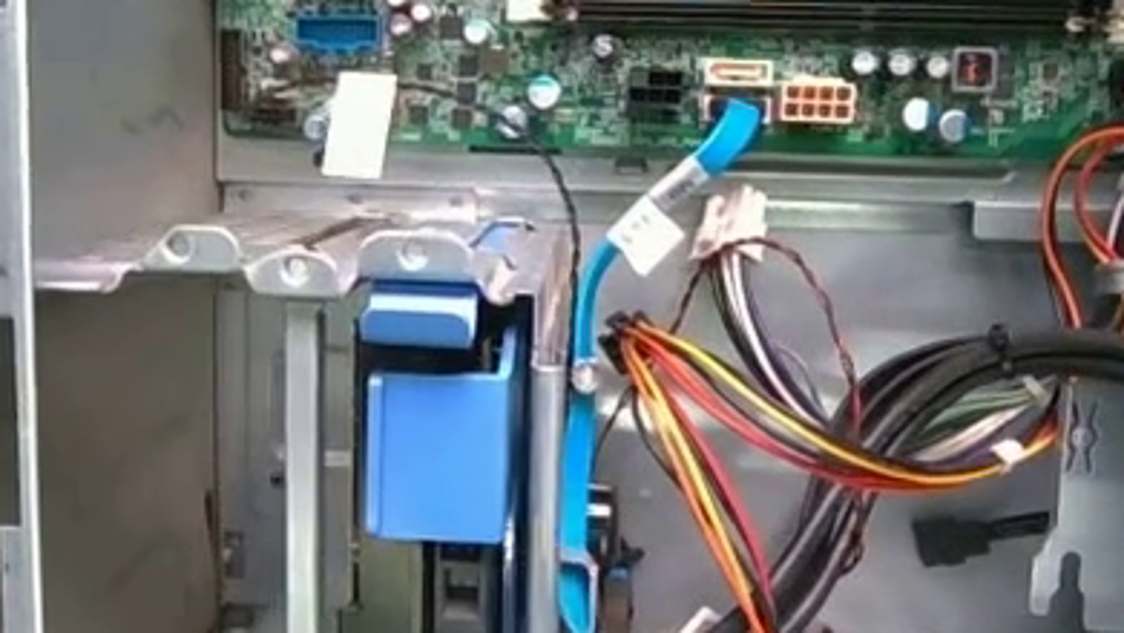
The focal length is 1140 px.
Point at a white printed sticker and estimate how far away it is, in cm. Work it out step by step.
Location: (366, 90)
Edges: (353, 176), (365, 73)
Apparent size = sqrt((365 - 353)**2 + (176 - 73)**2) = 104 px
Physical size ~ 2.4 cm
Depth = focal length * physical size / apparent size = 1140 * 2.4 / 104 = 26.3 cm
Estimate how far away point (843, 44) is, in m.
0.297
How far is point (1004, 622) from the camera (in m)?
0.327
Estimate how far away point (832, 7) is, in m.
0.292
